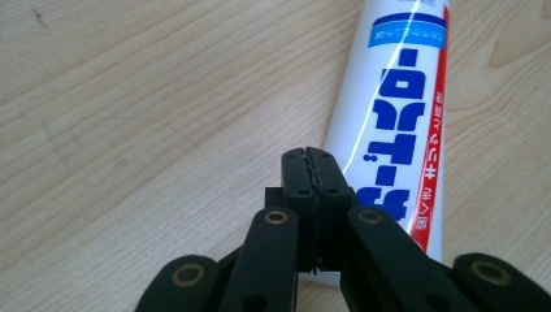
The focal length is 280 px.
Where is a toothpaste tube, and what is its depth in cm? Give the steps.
Pixel: (385, 135)
Endpoints: (331, 126), (442, 130)
Span in the image = sqrt((442 - 331)^2 + (130 - 126)^2) = 111 px
Actual span: about 4.6 cm
Depth = focal length * actual span / span in the image = 280 * 4.6 / 111 = 11.6 cm
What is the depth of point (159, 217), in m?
0.121
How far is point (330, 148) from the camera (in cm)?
12.3
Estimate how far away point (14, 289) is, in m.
0.110
